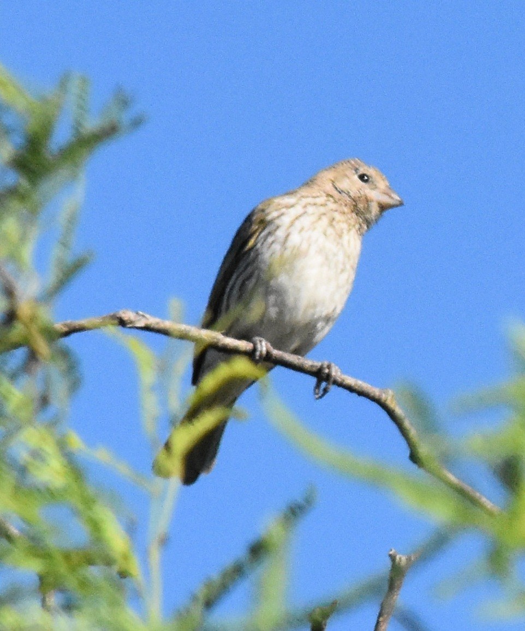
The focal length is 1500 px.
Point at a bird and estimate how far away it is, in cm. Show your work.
Location: (282, 284)
Edges: (161, 475), (361, 160)
Apparent span = √((361 − 161)² + (475 − 160)²) = 373 px
True span ≈ 12.5 cm
Depth = focal length × true span / apparent span = 1500 × 12.5 / 373 = 50.3 cm
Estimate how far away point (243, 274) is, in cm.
49.7
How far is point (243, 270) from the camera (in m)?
0.499
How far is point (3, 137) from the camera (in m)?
0.224
